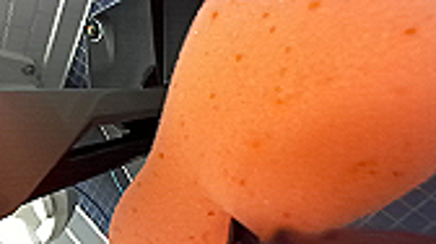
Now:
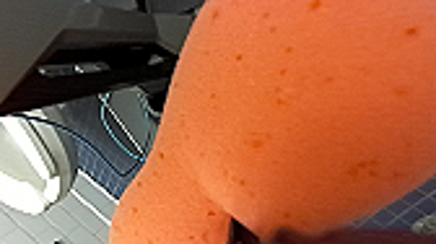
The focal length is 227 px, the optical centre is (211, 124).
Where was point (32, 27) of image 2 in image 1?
[66, 116]
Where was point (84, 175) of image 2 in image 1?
[80, 212]
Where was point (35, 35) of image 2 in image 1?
[67, 123]
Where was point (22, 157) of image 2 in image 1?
hidden
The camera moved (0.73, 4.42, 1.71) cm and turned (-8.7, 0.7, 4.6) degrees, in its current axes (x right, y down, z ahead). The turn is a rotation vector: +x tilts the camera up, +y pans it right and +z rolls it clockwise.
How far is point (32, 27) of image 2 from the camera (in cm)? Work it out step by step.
In image 1: (66, 116)
Lens distortion: small
Without the rotation = (66, 116) rotated by (8.7, -0.7, -4.6) degrees = (59, 93)
Parallax in y = 93 - 27 = 66 px
Pixels from centre = 93 - 124 = -31 px
Depth = (focal length * move down - pixels from centre * move ahead) / parallax = (227 * 4.42 - (-31) * 1.71) / 66 = (1003.34 - (-53.01)) / 66 = 1056.35 / 66 = 16.0 cm
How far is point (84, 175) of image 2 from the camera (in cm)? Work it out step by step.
In image 1: (80, 212)
Lens distortion: small
Without the rotation = (80, 212) rotated by (8.7, -0.7, -4.6) degrees = (89, 184)
Parallax in y = 184 - 175 = 9 px, too small to triangulate
Estimated depth: about 113.3 cm
